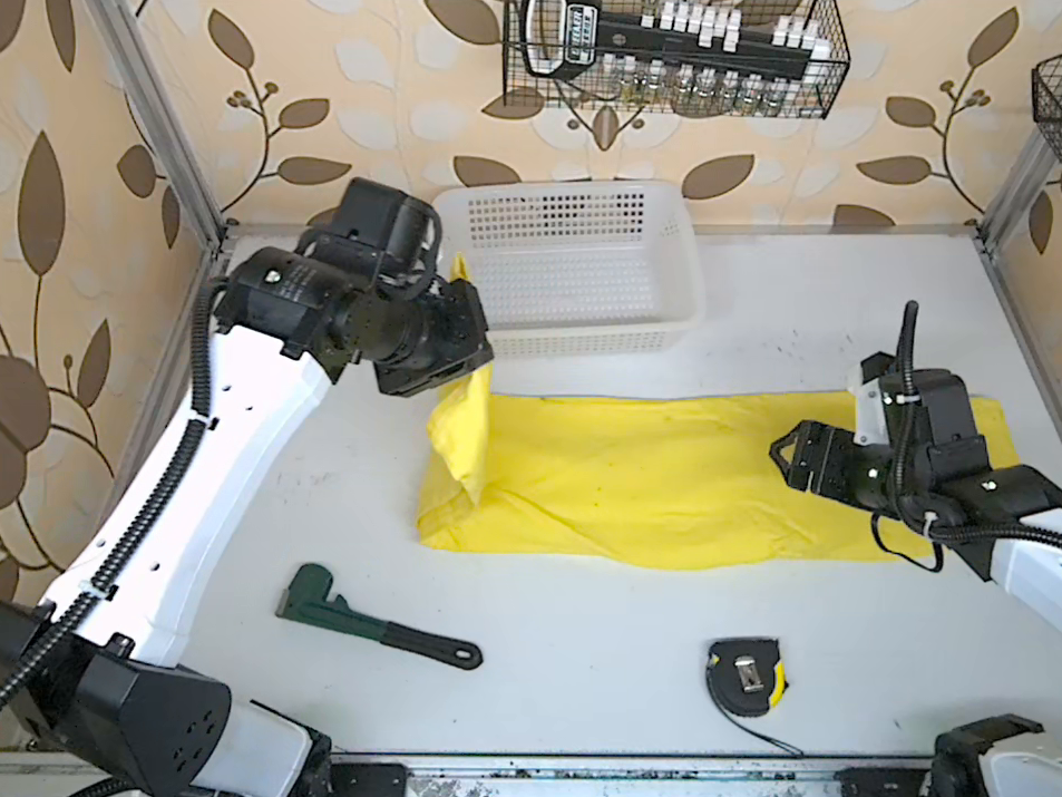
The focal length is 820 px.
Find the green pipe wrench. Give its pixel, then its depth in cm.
(311, 596), 86.7 cm
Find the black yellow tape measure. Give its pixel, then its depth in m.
(748, 678), 0.804 m
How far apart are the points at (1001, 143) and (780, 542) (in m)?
0.667
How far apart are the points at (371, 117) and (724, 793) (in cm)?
89.2
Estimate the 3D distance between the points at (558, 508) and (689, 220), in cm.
42.7
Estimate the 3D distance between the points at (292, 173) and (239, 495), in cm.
83.2
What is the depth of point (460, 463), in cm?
72.5
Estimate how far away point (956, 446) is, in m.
0.646
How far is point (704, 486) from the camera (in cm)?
94.4
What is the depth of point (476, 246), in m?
1.177
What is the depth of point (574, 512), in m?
0.921
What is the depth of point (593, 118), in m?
1.117
